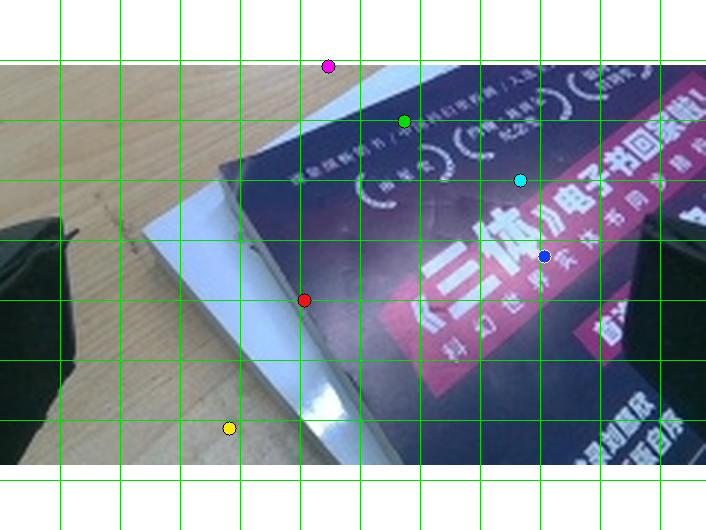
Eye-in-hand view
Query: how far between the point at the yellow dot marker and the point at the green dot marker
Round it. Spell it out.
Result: four inches
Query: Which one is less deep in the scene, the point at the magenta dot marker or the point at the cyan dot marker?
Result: the point at the cyan dot marker
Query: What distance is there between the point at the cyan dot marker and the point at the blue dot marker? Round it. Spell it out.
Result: one inch
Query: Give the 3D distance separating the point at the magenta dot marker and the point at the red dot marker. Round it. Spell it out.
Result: five inches
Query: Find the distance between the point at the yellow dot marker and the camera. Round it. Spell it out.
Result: seven inches
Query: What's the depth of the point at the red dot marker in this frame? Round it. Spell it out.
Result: six inches
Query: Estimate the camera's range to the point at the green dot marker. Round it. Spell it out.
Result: seven inches
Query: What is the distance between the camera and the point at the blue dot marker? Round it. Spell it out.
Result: seven inches
